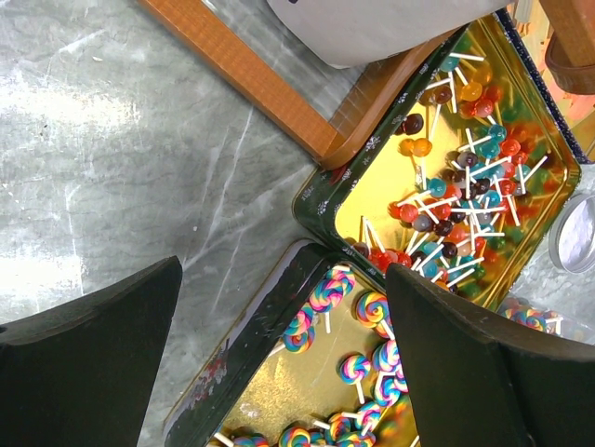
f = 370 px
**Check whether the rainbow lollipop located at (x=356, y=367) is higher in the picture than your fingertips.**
No.

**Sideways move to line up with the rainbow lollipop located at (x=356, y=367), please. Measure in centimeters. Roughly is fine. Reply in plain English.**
The off-center distance of the rainbow lollipop located at (x=356, y=367) from the gripper centerline is 5 cm to the right.

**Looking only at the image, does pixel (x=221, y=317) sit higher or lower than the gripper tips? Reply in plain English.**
In the image, pixel (x=221, y=317) appears lower than the gripper tips.

